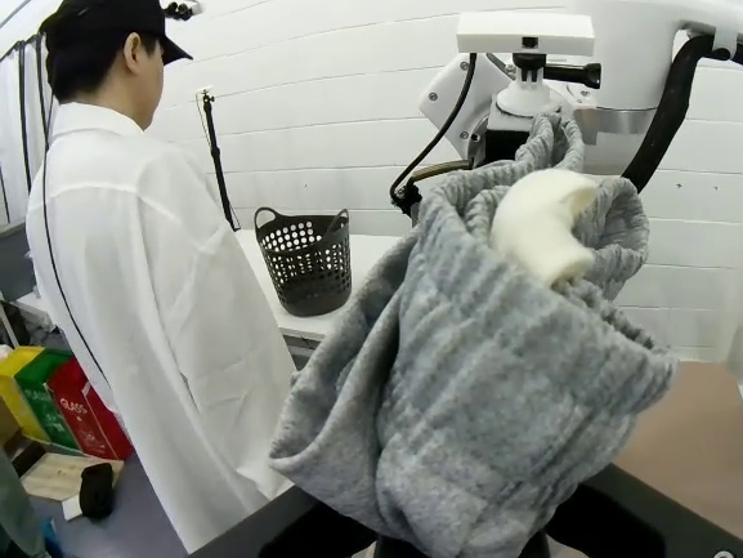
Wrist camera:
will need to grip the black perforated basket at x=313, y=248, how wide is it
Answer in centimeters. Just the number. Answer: 20.4
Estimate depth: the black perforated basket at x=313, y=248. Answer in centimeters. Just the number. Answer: 105.5
